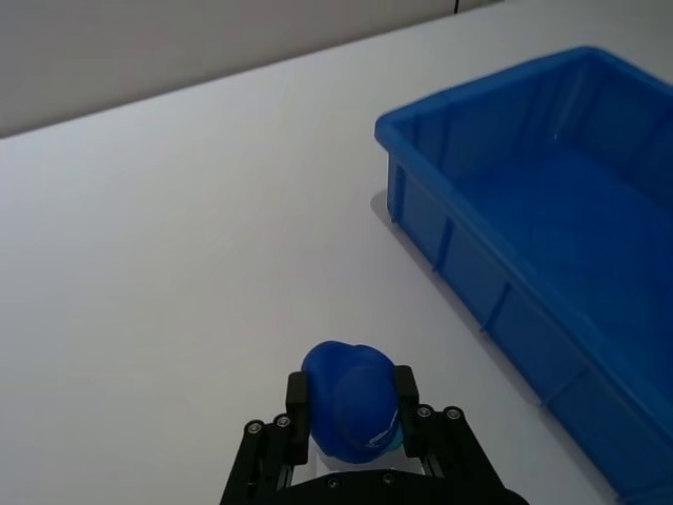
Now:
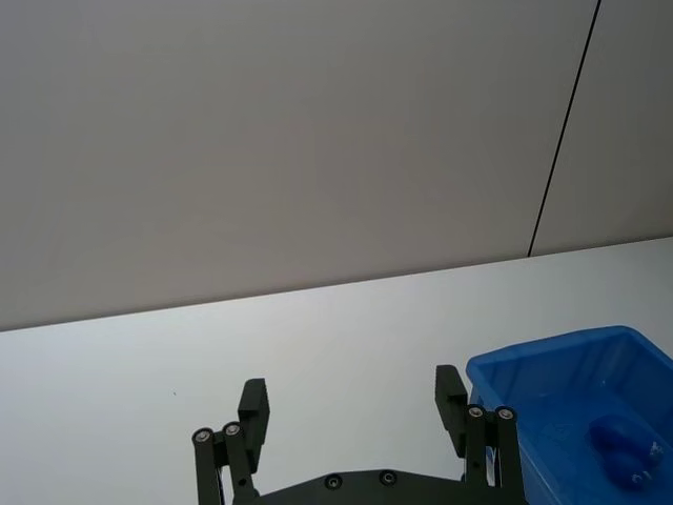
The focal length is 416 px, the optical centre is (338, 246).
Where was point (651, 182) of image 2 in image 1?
out of view
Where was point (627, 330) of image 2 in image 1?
[590, 51]
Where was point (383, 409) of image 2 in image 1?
[277, 221]
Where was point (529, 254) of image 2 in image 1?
[456, 10]
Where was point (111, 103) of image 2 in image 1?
out of view
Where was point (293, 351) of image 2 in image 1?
[146, 175]
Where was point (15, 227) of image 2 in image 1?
out of view
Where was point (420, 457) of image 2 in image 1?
[331, 267]
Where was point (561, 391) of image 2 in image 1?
[506, 155]
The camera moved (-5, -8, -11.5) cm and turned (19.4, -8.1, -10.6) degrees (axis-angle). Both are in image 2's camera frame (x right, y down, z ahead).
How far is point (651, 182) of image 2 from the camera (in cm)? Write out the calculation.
Match in image 1: out of view, so can't triangulate
Estimated depth ≈ 61.2 cm
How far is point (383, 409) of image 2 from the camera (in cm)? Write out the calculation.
Match in image 1: (277, 221)
Lens distortion: small
Without the rotation = (277, 221) rotated by (-19.4, 8.1, 10.6) degrees = (328, 358)
Disparity in x = 328 - 383 = -55 px
Pixels from centre = 328 - 338 = -10 px
Depth = (focal length · move right - pixels from centre · move ahead) / disparity = (416 · (-5) - (-10) · (-11.5)) / (-55) = (-2080 - 115) / (-55) = -2195 / (-55) = 39.9 cm
